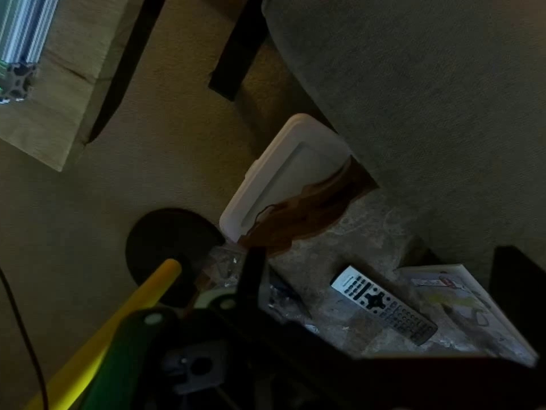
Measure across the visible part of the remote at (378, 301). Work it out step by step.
Actual size ≈ 19.1 cm
Opposite edges: (339, 274), (430, 337)
Size in the image = √((430 - 339)² + (337 - 274)²) = 111 px
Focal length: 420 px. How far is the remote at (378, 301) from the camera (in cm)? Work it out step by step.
Depth = focal length × actual size / size in the image = 420 × 19.1 / 111 = 72.3 cm
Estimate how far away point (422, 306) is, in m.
0.688
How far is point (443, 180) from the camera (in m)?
0.483
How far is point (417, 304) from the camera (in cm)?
68.9
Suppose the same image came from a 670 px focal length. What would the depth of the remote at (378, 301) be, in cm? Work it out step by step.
Depth = focal length × actual size / size in the image = 670 × 19.1 / 111 = 115.3 cm
